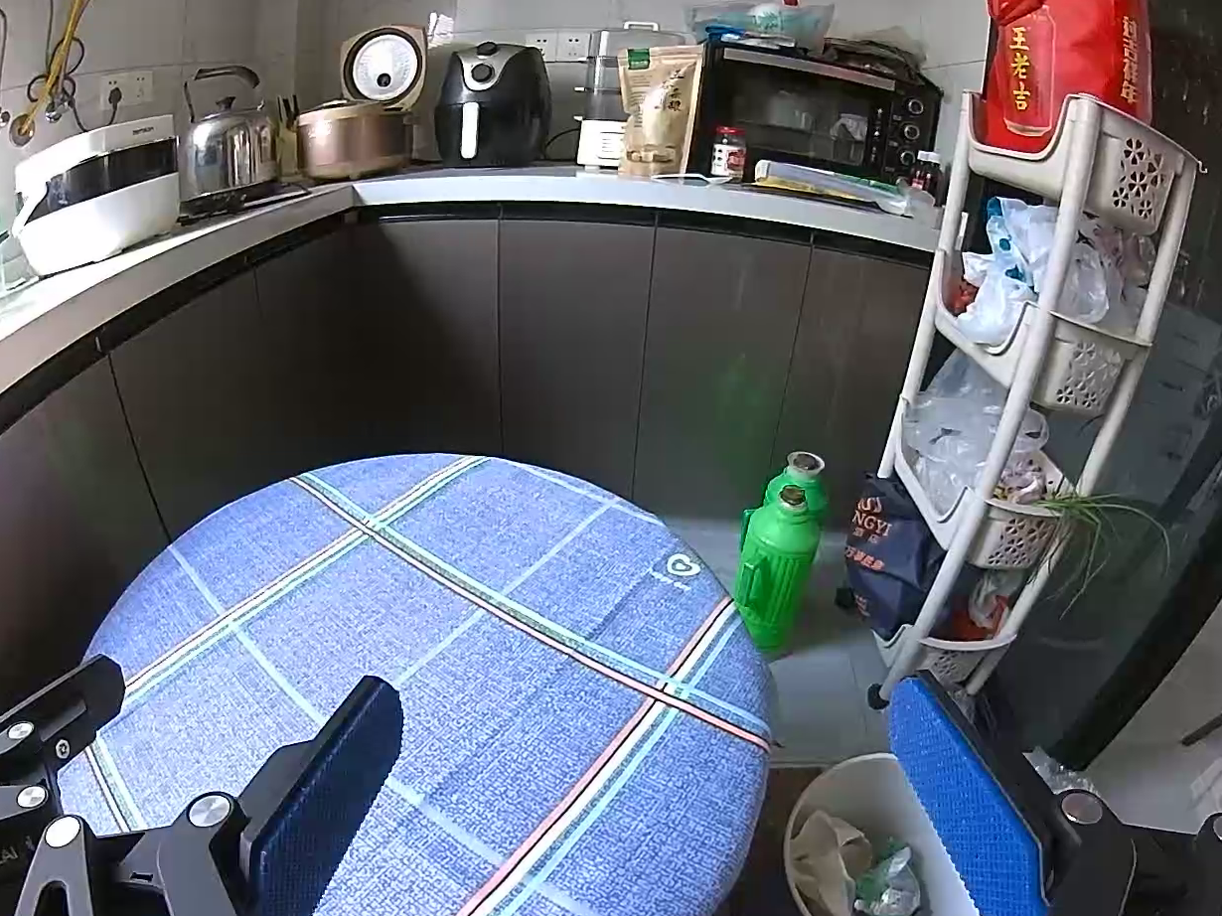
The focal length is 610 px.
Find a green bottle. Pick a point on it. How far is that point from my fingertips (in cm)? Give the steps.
Where the fingertips would meet: at (654, 685), depth ≈ 12.9 cm
Green bottle: at (784, 536), depth ≈ 100.9 cm
Ahead = object depth − fingertip depth = 100.9 − 12.9 = 88.0 cm
Right of the fingertips ≈ 22.5 cm
Down from the fingertips ≈ -0.4 cm
Total distance = √(ahead² + right² + down²) = √(88.0² + 22.5² + (-0.4)²) = 90.8 cm
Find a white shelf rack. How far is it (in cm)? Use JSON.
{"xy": [1104, 165], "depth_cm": 48.9}
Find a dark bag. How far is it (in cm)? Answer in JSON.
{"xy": [894, 554], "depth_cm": 101.0}
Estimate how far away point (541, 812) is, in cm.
32.5
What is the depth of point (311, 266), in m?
0.927
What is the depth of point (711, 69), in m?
0.994
